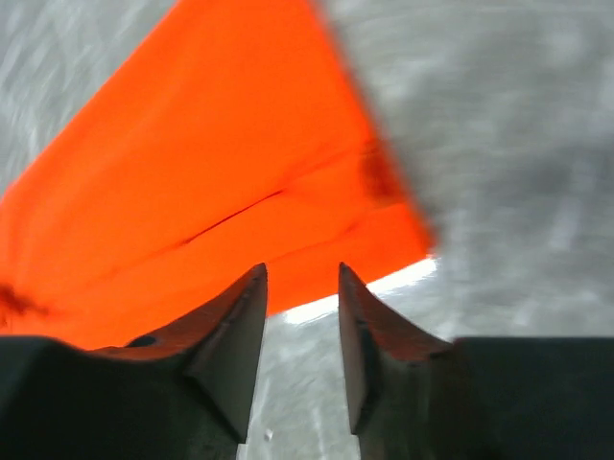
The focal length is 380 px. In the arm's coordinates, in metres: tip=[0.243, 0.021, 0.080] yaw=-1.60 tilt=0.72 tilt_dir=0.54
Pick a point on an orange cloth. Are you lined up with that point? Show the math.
Orange cloth: pixel (226, 153)
Spot straight below the gripper: (357, 231)
Gap right in the picture ≈ -0.081 m
Gap up in the picture ≈ 0.040 m
Picture right, in the arm's axes = (cos(yaw), sin(yaw)) = (cos(-1.60), sin(-1.60)) = (-0.029, -1.000)
Picture up, in the arm's axes = (-sin(yaw), cos(yaw)) = (1.000, -0.029)
Move = gap right * picture right + gap up * picture up = -0.081 * (-0.029, -1.000) + 0.040 * (1.000, -0.029) = (0.042, 0.080) m
Goal = tip + move = (0.243, 0.021) + (0.042, 0.080) = (0.285, 0.101) m
Distance to move = sqrt(0.042^2 + 0.080^2) = 0.090 m
Lined up (within 0.02 m)? 0.090 >= 0.02, so no
